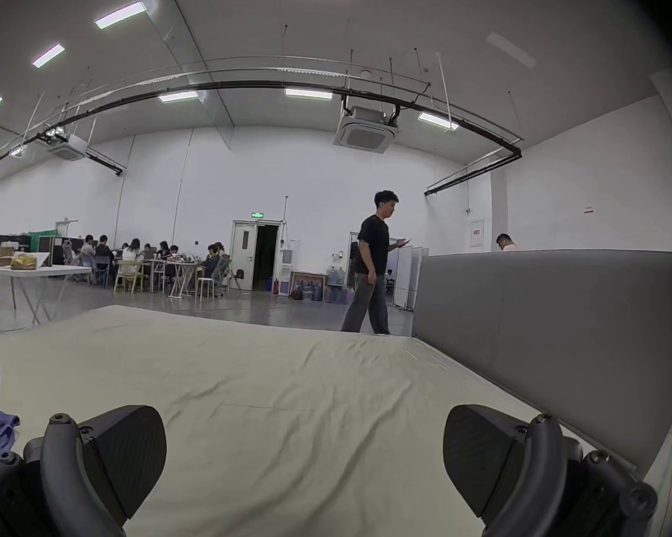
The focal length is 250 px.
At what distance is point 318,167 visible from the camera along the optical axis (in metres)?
7.555

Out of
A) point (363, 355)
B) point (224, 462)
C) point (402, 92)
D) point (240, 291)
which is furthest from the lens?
point (240, 291)

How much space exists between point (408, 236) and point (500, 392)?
7803 millimetres

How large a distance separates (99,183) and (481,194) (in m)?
13.673

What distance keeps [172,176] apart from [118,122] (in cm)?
294.3

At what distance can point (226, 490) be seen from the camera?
24.3cm

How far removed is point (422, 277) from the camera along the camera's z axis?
1.468 m

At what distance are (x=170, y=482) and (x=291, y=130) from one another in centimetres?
872.1

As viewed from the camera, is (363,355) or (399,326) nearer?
(363,355)

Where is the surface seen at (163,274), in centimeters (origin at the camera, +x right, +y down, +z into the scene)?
(-377.4, 6.8, 460.8)

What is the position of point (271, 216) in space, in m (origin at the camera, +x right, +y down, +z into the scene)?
(-1.927, -1.616, 7.308)

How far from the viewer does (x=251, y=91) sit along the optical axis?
209.90 inches

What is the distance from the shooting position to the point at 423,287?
4.722ft

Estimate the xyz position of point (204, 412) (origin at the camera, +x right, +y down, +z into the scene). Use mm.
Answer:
(-285, 317, 434)

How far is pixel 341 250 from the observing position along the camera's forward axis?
7.711 m

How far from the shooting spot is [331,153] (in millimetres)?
7622

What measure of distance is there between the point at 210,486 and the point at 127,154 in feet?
33.936

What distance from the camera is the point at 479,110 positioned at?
4870mm

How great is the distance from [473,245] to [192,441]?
370.18 inches

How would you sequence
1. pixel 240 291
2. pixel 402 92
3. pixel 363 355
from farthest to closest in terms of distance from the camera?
pixel 240 291 → pixel 402 92 → pixel 363 355

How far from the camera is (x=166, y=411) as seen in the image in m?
0.390

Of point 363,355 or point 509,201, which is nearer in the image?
point 363,355

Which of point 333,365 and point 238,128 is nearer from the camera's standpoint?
point 333,365
